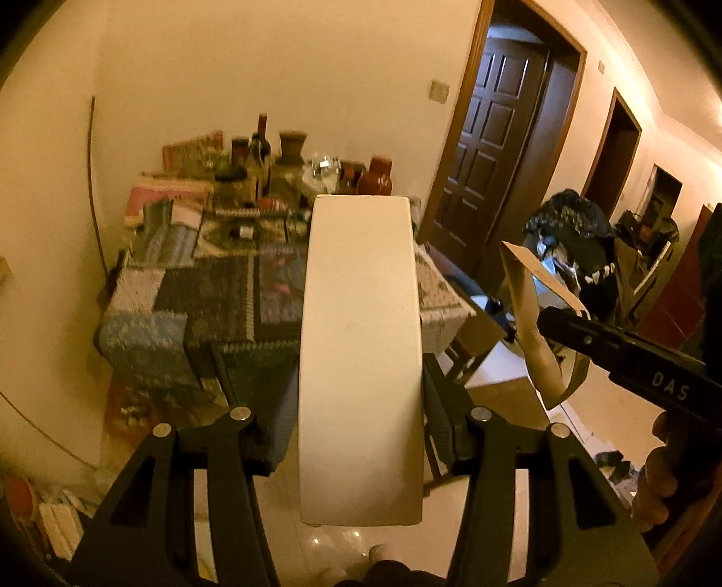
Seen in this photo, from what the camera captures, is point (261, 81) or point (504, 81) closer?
point (261, 81)

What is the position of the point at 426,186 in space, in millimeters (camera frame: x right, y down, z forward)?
(297, -473, 1174)

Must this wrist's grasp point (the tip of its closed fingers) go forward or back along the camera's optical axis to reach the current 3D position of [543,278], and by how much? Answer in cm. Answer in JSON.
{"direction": "forward", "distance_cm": 2.5}

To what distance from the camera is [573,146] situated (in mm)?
1176

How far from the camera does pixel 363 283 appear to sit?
0.113 m

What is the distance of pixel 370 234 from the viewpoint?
12.1 centimetres

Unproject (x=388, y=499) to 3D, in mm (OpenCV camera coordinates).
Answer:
(10, 80, 84)

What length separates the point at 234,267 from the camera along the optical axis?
533mm

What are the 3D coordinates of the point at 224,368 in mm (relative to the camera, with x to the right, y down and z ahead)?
(-236, 135, 423)

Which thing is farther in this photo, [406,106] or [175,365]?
[406,106]

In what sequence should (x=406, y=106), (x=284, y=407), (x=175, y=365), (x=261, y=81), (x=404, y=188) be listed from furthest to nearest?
1. (x=404, y=188)
2. (x=406, y=106)
3. (x=261, y=81)
4. (x=175, y=365)
5. (x=284, y=407)

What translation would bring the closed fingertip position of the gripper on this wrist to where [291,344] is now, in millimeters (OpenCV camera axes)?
(-114, 53, 306)

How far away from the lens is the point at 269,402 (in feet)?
0.260

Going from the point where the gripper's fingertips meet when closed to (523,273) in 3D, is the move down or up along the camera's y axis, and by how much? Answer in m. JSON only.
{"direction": "up", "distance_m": 0.046}

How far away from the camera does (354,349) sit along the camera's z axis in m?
0.104

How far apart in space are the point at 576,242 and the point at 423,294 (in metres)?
1.323

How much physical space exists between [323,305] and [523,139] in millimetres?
1920

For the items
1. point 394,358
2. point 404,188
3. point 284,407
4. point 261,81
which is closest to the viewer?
point 284,407

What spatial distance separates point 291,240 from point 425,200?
2.622ft

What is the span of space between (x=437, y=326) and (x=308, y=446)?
0.484m

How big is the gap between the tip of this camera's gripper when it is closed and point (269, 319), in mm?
355

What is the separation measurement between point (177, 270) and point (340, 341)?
539 millimetres

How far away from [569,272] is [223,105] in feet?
5.724

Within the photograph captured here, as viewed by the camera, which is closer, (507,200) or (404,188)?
(404,188)

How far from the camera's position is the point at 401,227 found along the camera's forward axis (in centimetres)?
12.2

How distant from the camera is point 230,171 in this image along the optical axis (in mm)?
601

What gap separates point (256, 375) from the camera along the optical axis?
1.516 feet
